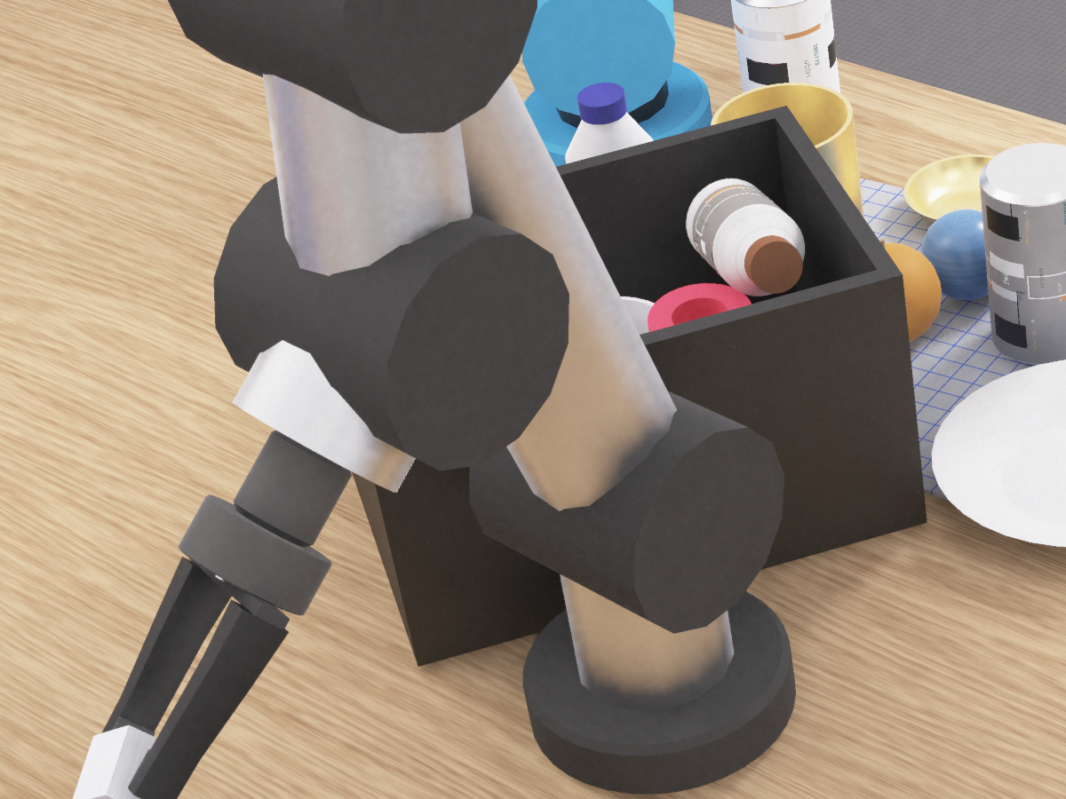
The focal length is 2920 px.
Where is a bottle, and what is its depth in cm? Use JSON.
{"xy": [746, 238], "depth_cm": 162.1}
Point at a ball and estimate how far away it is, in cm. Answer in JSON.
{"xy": [958, 254], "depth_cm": 179.2}
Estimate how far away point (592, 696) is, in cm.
153.3
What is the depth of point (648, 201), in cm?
172.2
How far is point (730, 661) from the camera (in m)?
1.538
